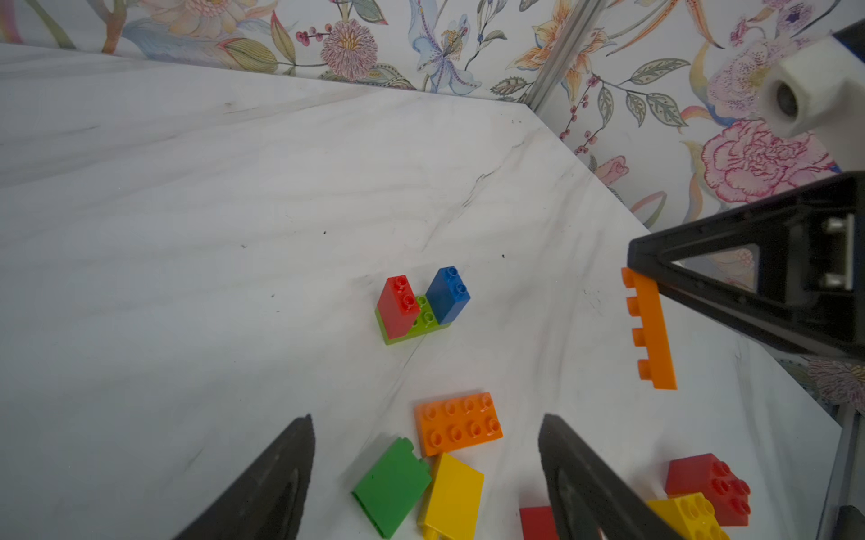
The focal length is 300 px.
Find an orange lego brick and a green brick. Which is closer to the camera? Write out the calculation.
Orange lego brick: at (457, 422), depth: about 22.3 cm
Green brick: at (389, 492), depth: about 17.9 cm
Depths: 17.9 < 22.3
Answer: green brick
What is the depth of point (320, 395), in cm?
21.1
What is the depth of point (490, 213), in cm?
40.6
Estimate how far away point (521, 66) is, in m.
0.673
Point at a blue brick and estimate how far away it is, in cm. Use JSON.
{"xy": [448, 297], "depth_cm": 24.7}
